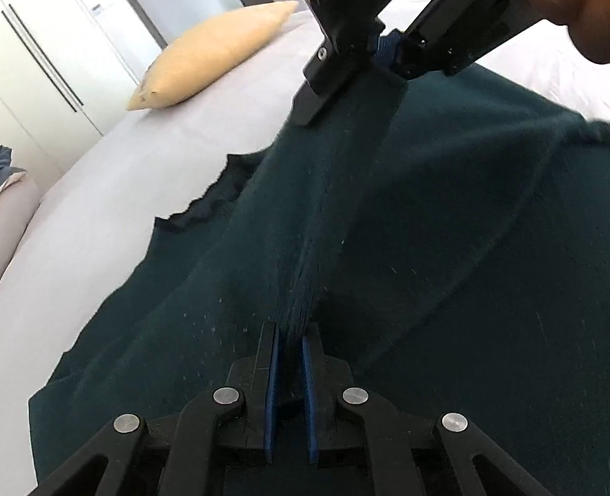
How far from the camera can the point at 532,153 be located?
17.3 cm

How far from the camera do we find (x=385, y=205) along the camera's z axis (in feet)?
0.666

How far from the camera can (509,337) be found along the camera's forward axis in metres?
0.131

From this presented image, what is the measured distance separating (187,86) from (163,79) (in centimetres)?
6.3

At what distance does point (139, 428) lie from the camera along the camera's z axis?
0.201ft

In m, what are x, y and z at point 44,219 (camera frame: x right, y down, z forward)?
(-0.863, -0.100, 0.821)

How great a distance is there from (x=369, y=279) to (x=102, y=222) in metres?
0.485

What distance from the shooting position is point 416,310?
0.159 meters

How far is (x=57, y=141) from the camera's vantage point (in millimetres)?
1804

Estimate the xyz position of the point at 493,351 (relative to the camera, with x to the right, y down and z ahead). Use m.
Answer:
(0.091, 0.049, 0.131)

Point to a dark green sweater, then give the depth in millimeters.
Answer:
[509, 279], 149 millimeters

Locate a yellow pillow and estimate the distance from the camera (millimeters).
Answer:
(210, 53), 665 millimeters

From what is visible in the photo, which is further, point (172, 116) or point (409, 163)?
point (172, 116)

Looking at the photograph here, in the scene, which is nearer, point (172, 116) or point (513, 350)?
point (513, 350)

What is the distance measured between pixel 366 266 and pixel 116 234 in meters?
0.379

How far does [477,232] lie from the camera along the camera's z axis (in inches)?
6.71

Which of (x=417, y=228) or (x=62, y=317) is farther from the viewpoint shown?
(x=62, y=317)

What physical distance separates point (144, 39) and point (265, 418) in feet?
11.575

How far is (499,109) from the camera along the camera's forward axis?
214mm
